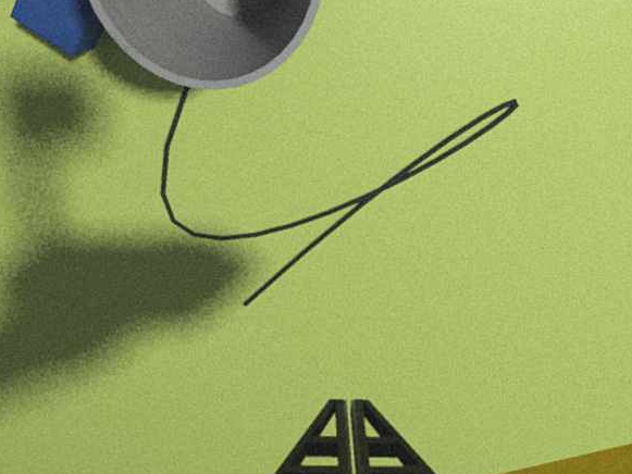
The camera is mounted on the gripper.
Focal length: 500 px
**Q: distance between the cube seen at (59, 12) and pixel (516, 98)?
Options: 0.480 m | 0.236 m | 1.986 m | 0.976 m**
0.236 m

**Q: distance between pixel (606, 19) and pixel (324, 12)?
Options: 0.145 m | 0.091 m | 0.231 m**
0.145 m

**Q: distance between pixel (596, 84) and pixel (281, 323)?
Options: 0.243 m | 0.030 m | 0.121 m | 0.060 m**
0.243 m

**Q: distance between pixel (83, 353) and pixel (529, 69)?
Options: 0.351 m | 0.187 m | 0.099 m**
0.351 m

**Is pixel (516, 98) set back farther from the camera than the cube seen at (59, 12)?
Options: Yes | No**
Yes

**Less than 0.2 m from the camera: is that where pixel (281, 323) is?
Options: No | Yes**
No

